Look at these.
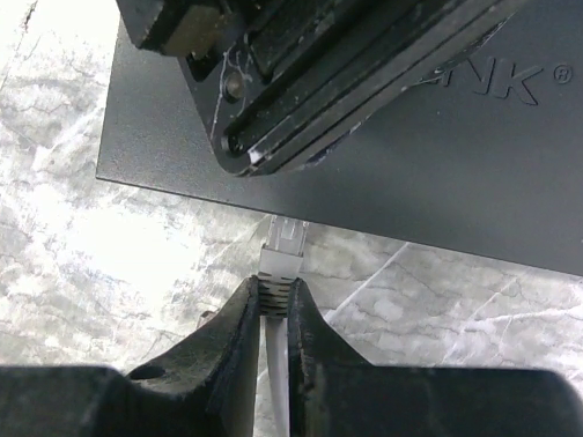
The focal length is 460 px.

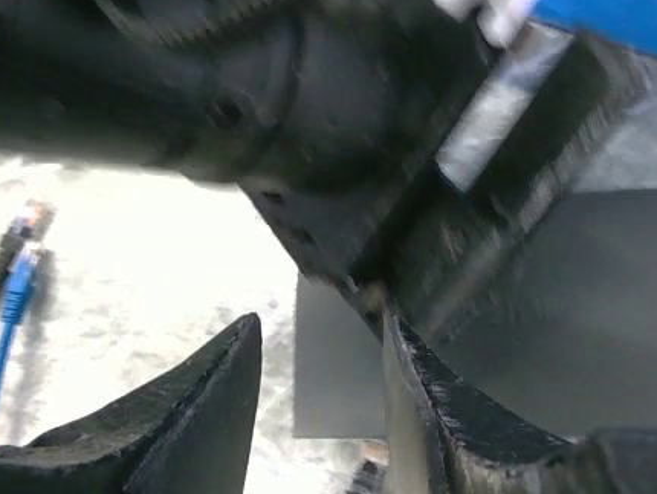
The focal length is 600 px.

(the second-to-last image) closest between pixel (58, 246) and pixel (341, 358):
pixel (341, 358)
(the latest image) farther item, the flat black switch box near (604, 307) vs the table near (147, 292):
the table
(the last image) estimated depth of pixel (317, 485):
263 mm
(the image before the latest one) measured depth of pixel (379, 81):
51 mm
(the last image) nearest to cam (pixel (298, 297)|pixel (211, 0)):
pixel (211, 0)
